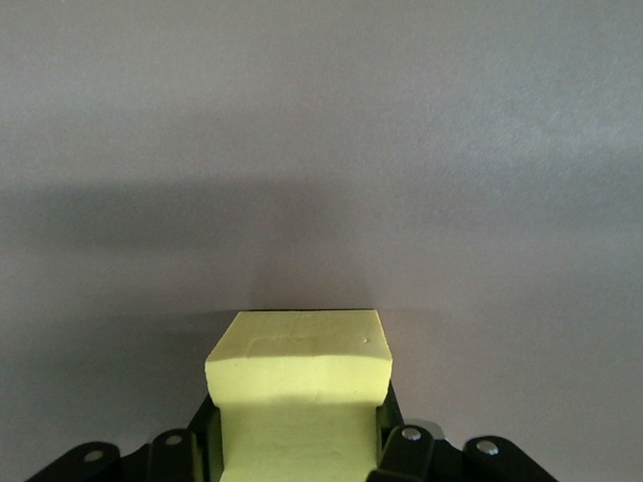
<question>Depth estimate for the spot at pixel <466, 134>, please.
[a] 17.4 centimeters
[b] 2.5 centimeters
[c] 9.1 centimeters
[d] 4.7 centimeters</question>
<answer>a</answer>
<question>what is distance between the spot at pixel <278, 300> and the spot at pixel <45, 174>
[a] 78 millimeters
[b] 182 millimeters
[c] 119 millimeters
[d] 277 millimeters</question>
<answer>c</answer>
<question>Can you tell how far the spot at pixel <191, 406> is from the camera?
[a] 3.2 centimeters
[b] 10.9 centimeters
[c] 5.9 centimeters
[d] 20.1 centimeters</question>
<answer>d</answer>
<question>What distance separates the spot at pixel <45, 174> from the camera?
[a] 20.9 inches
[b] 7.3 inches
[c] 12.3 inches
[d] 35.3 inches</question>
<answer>b</answer>
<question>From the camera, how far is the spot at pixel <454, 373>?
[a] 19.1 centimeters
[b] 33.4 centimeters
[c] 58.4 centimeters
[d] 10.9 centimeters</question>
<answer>a</answer>
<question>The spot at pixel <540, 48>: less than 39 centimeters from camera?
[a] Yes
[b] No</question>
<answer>a</answer>
